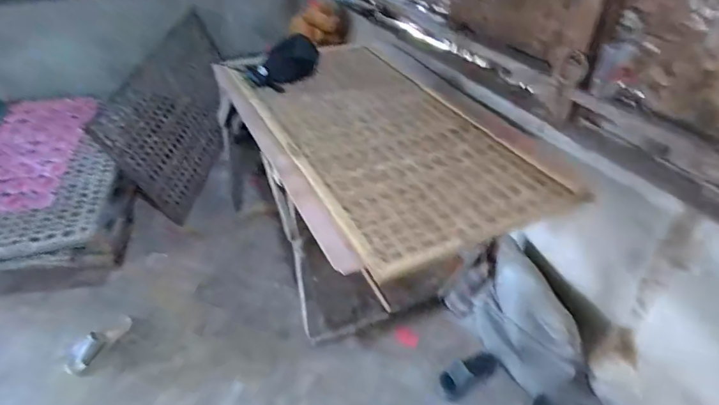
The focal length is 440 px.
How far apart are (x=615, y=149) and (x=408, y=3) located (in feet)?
3.933

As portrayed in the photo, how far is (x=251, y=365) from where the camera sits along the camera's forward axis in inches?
58.38

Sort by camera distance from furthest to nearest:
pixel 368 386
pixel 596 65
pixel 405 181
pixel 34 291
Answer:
pixel 34 291 → pixel 368 386 → pixel 596 65 → pixel 405 181

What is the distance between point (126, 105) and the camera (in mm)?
2059

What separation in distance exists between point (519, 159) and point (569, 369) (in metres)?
0.758

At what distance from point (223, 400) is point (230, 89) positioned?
1051mm

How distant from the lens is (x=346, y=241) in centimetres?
91.5

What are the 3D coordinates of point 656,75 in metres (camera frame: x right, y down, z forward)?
(0.781, -0.334, 1.152)

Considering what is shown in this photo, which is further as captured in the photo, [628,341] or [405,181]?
[628,341]

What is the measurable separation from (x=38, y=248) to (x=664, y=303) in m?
1.953

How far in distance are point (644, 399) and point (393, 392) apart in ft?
2.461

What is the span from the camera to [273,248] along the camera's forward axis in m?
1.995

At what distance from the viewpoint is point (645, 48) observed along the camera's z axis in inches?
45.40

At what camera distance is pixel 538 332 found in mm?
1519

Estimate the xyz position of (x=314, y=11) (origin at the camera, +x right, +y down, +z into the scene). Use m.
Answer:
(-0.227, -0.964, 2.205)

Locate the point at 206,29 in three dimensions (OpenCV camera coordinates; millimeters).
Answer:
(-891, -1010, 2549)

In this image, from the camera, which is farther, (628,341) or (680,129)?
(628,341)

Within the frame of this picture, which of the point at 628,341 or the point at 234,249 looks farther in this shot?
the point at 234,249

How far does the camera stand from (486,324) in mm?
1652

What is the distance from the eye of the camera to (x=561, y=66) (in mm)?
1316

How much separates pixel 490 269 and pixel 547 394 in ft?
1.507

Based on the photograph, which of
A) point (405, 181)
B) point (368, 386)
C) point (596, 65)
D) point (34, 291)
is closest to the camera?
point (405, 181)

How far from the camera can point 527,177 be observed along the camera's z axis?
1160mm
